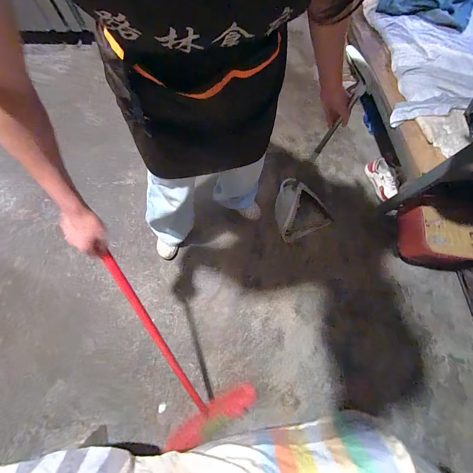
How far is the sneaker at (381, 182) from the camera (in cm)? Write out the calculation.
Edge pixels: (373, 161), (392, 196)
Actual span across the view ≈ 21.8 cm
Span in pixels = √((392 − 373)² + (196 − 161)²) = 40 px
Focal length ≈ 270 px
Distance = focal length × actual span / span in pixels = 270 × 21.8 / 40 = 147.2 cm
